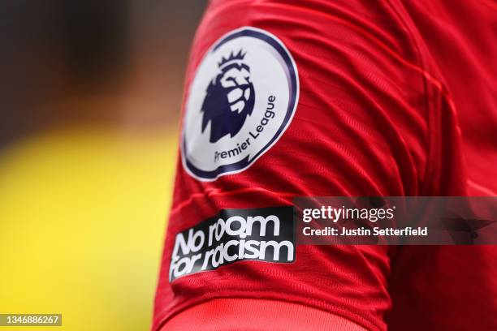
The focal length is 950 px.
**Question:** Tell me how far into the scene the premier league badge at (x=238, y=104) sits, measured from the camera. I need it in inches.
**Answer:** 18.3 inches

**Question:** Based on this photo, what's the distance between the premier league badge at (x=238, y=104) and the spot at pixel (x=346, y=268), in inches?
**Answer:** 3.8 inches

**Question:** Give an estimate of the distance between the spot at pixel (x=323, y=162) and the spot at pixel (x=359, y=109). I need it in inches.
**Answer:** 1.3 inches

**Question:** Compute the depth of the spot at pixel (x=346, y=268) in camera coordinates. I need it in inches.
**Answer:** 17.3 inches

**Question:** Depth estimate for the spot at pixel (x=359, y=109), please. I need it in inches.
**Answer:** 18.1 inches

